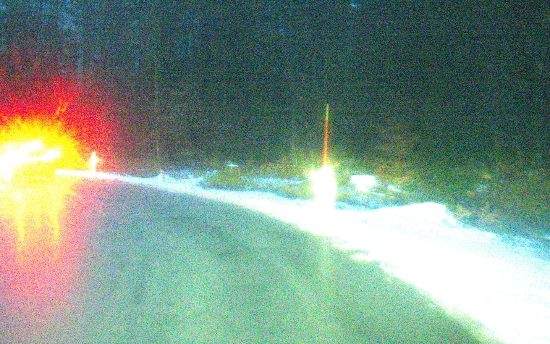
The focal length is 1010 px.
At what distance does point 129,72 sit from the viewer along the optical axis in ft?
189

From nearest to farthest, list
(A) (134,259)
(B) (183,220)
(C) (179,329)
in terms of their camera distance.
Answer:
(C) (179,329)
(A) (134,259)
(B) (183,220)

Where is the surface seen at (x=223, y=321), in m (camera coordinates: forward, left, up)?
(8.75, 0.44, -1.28)

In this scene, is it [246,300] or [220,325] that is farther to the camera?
[246,300]

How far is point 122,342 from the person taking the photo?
787cm

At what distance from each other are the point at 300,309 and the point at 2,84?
63887 millimetres

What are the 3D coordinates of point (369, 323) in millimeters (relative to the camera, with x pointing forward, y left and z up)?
(8592, -801, -1277)

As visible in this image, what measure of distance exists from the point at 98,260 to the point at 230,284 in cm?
331

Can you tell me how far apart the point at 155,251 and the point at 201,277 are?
9.80 ft

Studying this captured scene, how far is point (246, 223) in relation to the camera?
17.8 metres

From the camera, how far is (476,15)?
90.5ft

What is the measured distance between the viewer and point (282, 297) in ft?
33.1

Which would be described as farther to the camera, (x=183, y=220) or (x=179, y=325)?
(x=183, y=220)

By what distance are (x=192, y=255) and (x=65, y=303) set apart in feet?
13.2

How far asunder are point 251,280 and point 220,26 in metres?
44.4

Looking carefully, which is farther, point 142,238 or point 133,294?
point 142,238

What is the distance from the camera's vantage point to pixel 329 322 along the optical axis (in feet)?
28.7

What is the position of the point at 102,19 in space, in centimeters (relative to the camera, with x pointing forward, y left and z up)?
(5793, 984, 864)

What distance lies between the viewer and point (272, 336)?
25.8 ft

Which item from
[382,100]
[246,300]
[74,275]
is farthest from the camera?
[382,100]

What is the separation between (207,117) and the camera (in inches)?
2141

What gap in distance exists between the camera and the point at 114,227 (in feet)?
59.2

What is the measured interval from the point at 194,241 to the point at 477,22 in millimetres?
14619
